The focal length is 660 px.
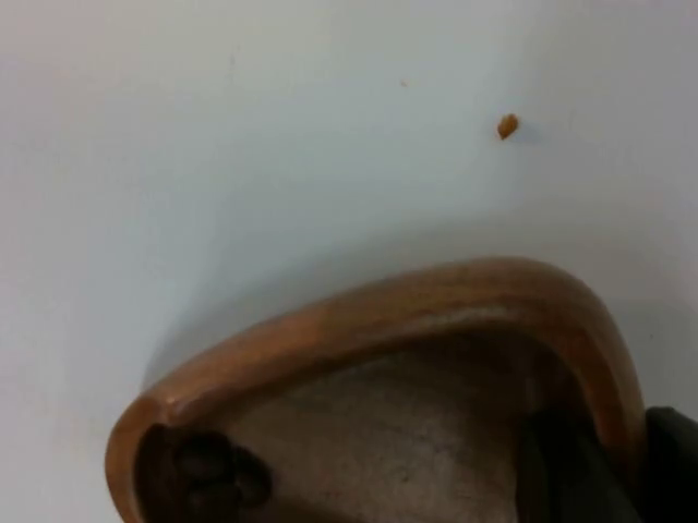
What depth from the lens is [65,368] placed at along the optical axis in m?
0.14

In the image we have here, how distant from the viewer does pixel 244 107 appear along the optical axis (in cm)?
13.4

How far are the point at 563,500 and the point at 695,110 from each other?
0.08m

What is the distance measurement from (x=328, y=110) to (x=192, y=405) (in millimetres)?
63

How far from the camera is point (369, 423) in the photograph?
119 millimetres

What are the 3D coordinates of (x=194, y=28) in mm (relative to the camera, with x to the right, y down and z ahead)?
(-31, -50, 134)

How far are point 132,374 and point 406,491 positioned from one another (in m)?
0.06

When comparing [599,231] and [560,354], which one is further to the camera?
[599,231]

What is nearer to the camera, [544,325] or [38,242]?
[544,325]

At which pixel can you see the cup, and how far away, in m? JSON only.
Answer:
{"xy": [404, 381], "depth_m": 0.116}

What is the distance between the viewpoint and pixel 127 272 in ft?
0.46

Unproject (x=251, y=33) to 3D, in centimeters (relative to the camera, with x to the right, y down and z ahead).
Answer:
(-1.9, -4.9, 13.3)

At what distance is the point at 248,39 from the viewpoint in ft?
0.44

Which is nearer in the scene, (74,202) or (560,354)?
(560,354)

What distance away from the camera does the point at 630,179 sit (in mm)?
127

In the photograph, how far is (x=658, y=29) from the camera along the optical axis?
12.5 centimetres

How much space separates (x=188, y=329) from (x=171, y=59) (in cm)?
5.5

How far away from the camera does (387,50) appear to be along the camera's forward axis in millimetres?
130
